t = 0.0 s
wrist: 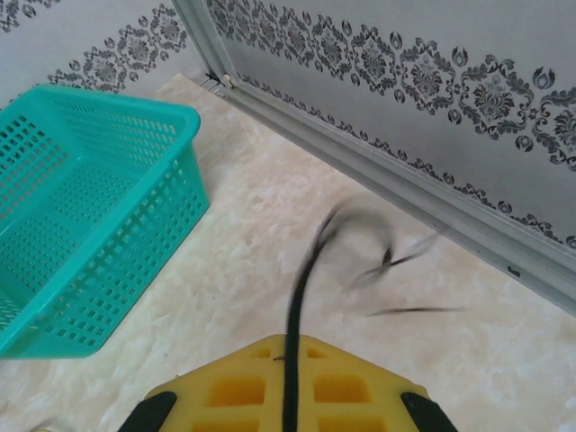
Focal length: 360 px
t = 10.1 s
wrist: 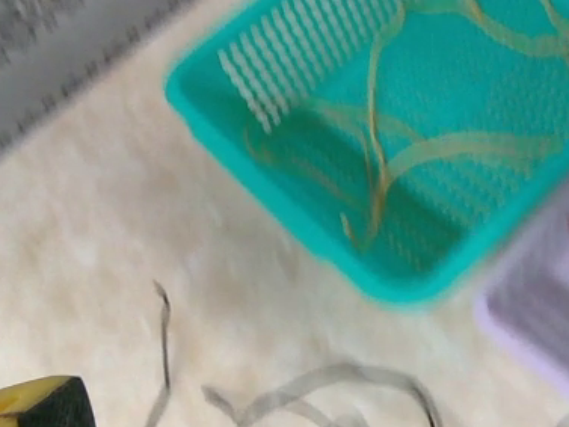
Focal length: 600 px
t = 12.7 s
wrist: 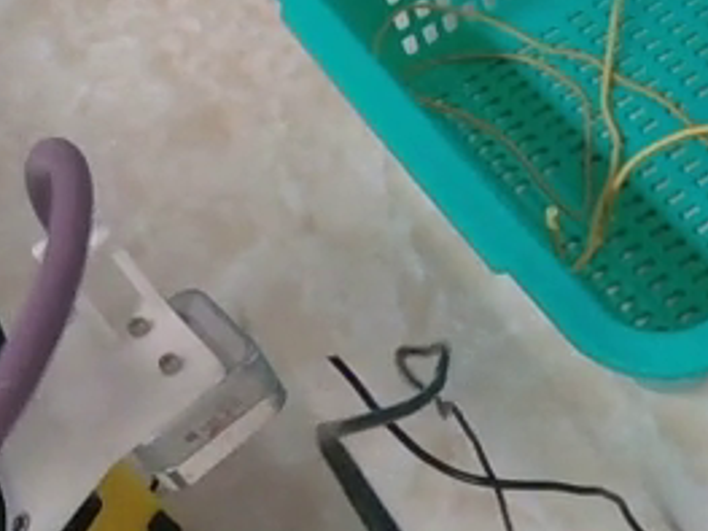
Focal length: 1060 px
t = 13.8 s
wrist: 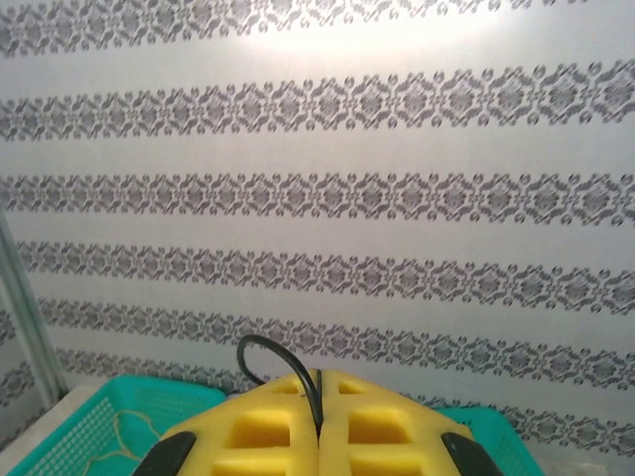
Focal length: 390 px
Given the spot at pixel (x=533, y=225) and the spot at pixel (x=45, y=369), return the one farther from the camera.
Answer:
The spot at pixel (x=45, y=369).
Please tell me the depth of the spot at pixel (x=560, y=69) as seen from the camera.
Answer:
Roughly 0.471 m.
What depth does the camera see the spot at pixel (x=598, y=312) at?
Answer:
Roughly 0.565 m.
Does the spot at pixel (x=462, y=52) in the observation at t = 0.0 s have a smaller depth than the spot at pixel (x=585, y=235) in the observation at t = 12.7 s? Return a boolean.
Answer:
True
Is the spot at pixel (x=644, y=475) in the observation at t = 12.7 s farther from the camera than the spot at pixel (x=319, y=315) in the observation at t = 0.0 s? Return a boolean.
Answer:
True
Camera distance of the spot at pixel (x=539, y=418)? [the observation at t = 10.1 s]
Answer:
Roughly 0.350 m.
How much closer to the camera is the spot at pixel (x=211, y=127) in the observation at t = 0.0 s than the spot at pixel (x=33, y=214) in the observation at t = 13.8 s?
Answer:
0.276 m.
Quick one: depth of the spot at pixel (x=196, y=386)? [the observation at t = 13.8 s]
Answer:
Roughly 0.746 m.
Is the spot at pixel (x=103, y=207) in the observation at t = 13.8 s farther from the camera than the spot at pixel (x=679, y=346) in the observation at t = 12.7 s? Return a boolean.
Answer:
True
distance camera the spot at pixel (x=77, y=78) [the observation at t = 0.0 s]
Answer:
Roughly 0.515 m.
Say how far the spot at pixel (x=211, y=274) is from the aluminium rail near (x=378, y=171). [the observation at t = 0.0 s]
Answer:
Roughly 0.209 m.
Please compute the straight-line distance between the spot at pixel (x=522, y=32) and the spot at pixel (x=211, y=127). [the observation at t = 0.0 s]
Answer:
Roughly 0.366 m.
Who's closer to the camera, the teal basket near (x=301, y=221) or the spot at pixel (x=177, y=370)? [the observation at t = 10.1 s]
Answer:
The teal basket near (x=301, y=221).
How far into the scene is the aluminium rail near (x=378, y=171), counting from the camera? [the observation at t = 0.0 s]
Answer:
Roughly 0.390 m.
